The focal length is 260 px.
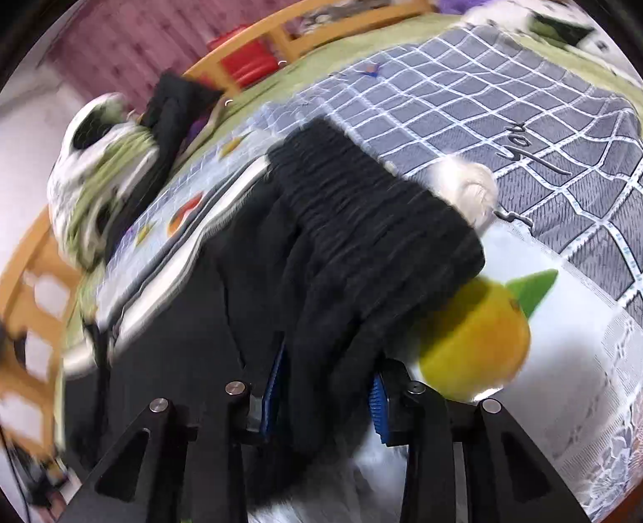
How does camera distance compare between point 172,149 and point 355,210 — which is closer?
point 355,210

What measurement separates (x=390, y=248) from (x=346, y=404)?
0.061 metres

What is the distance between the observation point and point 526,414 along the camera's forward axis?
6.0cm

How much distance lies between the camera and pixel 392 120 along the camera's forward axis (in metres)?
0.222

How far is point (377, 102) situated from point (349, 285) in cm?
26.2

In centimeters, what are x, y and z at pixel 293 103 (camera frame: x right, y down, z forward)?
(-5.1, -29.3, 41.1)

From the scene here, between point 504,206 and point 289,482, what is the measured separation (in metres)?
0.179

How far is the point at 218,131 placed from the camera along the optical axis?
641 millimetres

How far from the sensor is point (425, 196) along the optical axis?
0.100 meters

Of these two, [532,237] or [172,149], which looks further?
[172,149]

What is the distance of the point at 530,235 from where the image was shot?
98mm

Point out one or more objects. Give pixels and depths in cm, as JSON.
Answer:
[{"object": "grey checked blanket", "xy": [507, 116], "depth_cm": 15.2}]

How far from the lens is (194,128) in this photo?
0.619 meters

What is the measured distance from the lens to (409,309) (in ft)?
0.267

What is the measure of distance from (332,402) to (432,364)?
0.138 ft

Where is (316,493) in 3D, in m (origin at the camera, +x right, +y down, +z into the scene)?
(-0.002, 0.101, 0.079)

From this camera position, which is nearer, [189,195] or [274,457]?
[274,457]

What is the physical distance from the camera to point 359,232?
0.328 feet
